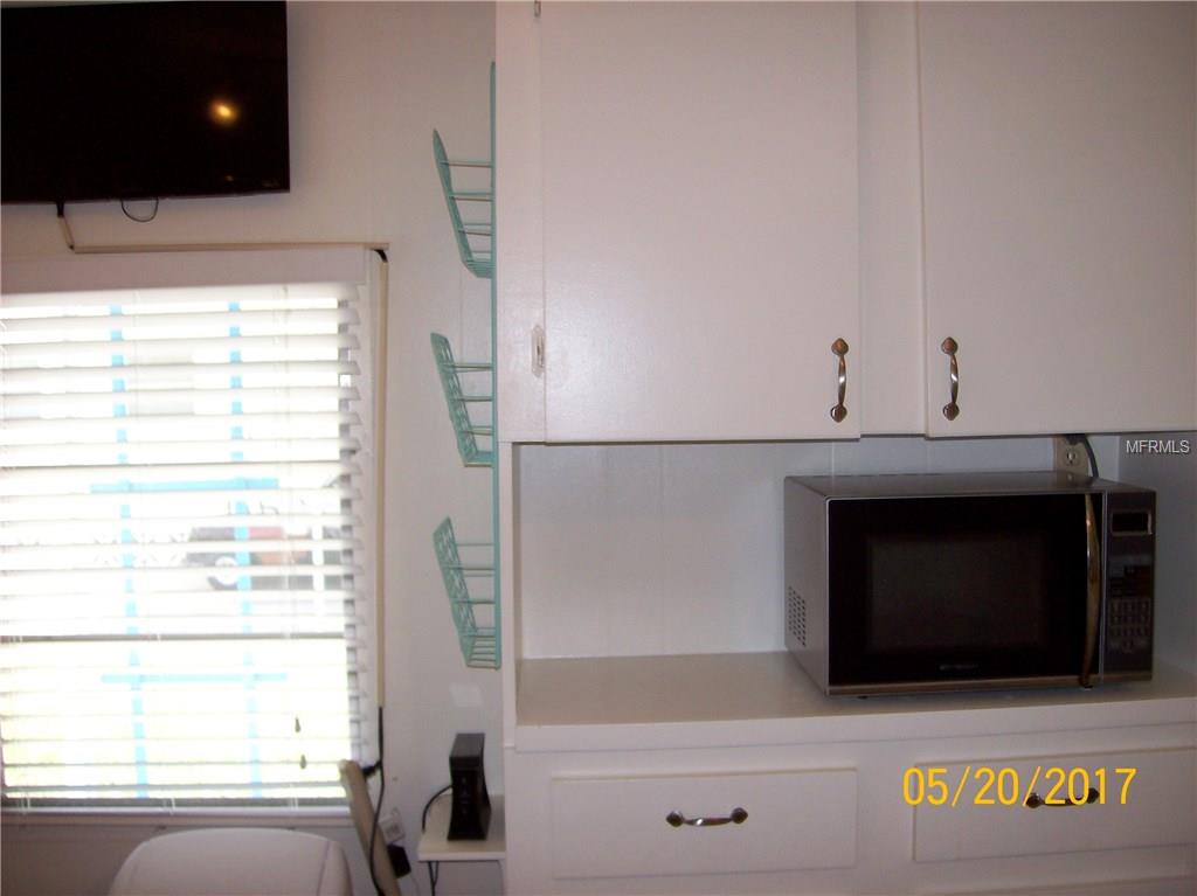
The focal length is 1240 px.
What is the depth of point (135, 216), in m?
1.990
